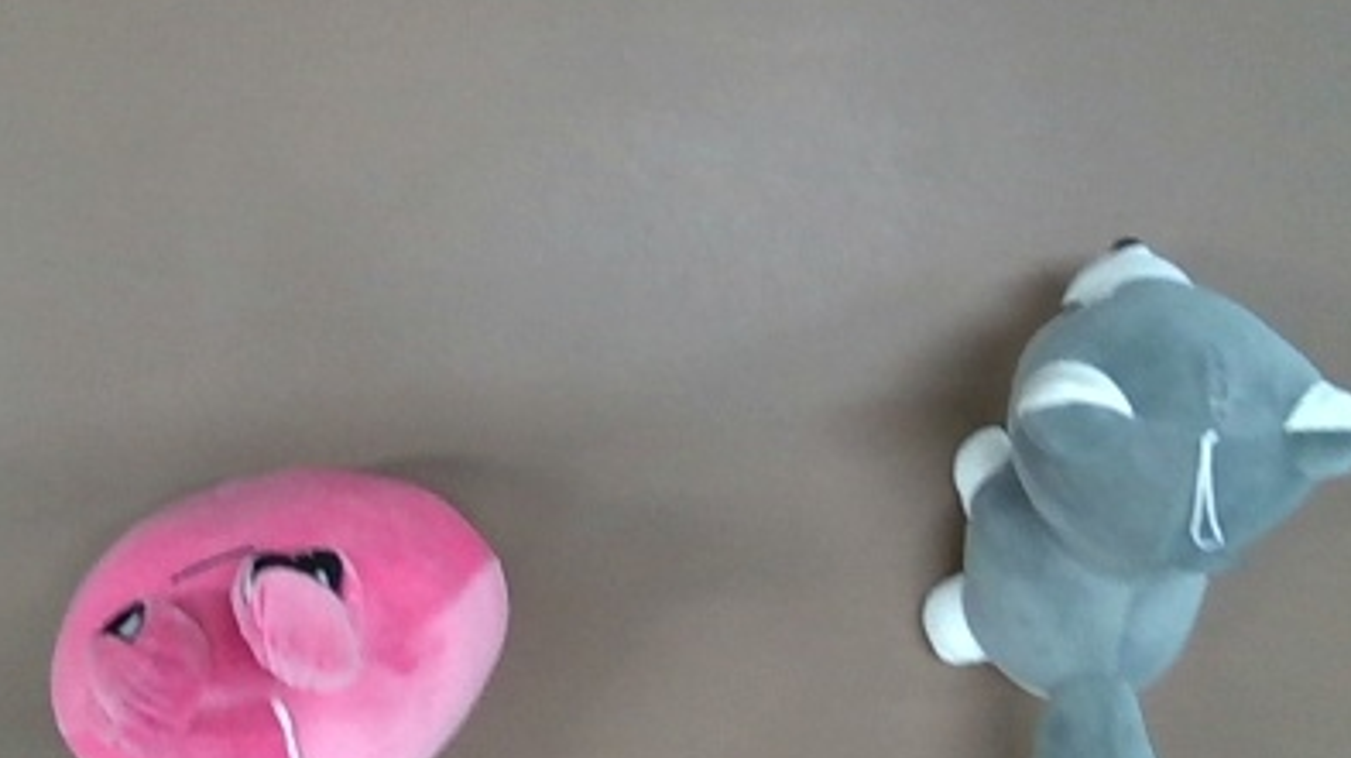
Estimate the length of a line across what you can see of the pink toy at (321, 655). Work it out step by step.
Actual size ≈ 16.6 cm
Edge pixels: (76, 594), (479, 695)
Size in pixels = √((479 - 76)² + (695 - 594)²) = 415 px
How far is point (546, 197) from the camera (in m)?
0.632
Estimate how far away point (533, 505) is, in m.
0.637
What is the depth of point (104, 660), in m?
0.462
